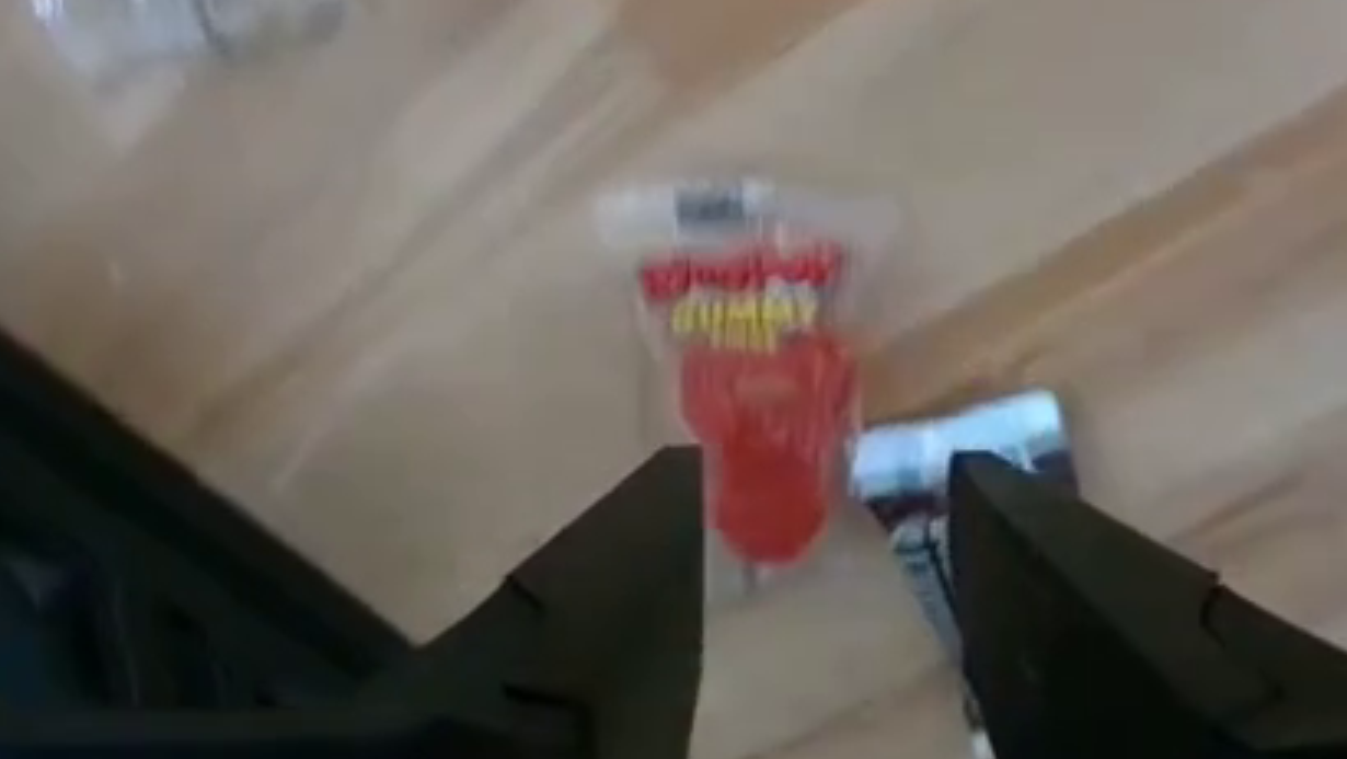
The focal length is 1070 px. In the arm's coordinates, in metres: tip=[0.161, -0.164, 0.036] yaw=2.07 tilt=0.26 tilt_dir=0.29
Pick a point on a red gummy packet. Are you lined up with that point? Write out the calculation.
Red gummy packet: at (747, 251)
Spot straight below the gripper: (824, 274)
Error right in the picture ≈ -0.010 m
Error up in the picture ≈ 0.002 m
Picture right, in the arm's axes = (cos(yaw), sin(yaw)) = (cos(2.07), sin(2.07)) = (-0.479, 0.878)
Picture up, in the arm's axes = (-sin(yaw), cos(yaw)) = (-0.878, -0.479)
Move = error right × picture right + error up × picture up = -0.010 × (-0.479, 0.878) + 0.002 × (-0.878, -0.479) = (0.003, -0.010) m
Goal = tip + move = (0.161, -0.164) + (0.003, -0.010) = (0.164, -0.174) m
Distance to move = √(0.003² + (-0.010)²) = 0.010 m
Lined up (within 0.02 m)? 0.010 < 0.02, so yes
